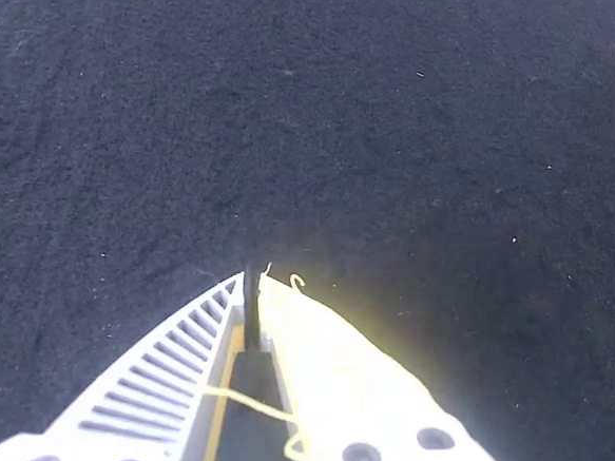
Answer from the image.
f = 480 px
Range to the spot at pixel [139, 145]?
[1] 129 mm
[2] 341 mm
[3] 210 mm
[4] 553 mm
[3] 210 mm
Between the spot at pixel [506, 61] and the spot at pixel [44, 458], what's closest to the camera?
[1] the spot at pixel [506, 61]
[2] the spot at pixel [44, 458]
[2] the spot at pixel [44, 458]
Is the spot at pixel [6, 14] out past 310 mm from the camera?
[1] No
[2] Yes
[1] No
